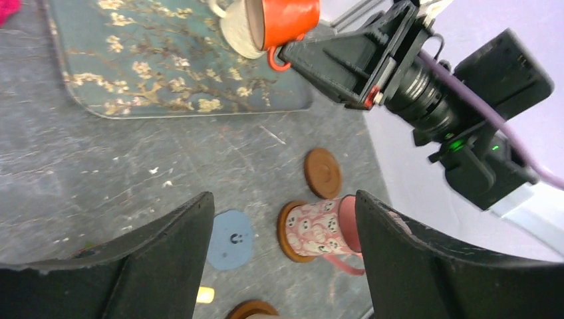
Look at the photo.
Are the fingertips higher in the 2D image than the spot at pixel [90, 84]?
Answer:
No.
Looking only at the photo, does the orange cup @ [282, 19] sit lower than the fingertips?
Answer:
No.
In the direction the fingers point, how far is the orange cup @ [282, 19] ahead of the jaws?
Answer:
Still 155 mm.
